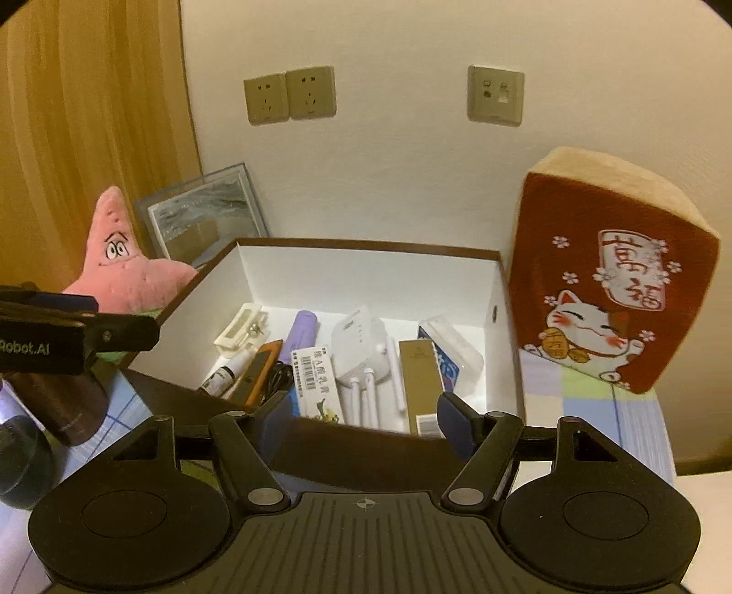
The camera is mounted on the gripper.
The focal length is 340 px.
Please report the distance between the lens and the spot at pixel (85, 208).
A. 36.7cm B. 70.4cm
A
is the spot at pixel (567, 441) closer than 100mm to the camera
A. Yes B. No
A
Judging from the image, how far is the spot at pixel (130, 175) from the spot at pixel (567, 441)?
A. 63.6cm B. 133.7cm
A
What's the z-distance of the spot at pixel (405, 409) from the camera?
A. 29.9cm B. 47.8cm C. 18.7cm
A
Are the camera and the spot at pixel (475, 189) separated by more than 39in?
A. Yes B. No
B
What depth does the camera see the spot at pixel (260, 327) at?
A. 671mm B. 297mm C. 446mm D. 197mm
C
